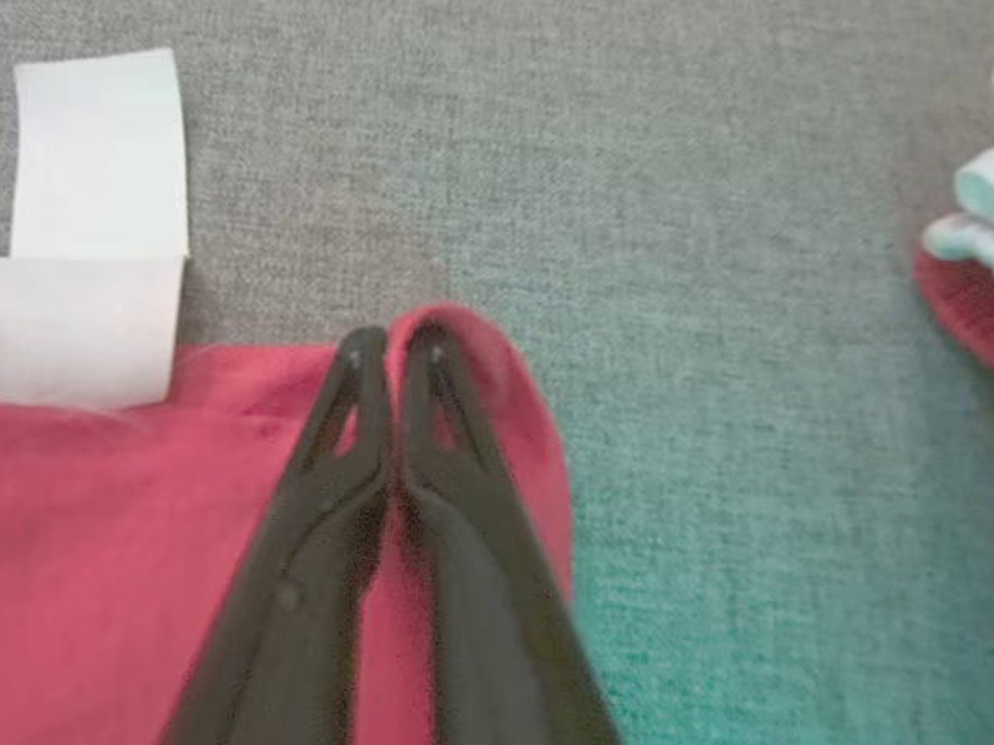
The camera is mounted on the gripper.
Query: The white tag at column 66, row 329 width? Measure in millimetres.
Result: 26 millimetres wide.
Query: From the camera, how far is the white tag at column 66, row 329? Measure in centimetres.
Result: Depth: 10.6 centimetres.
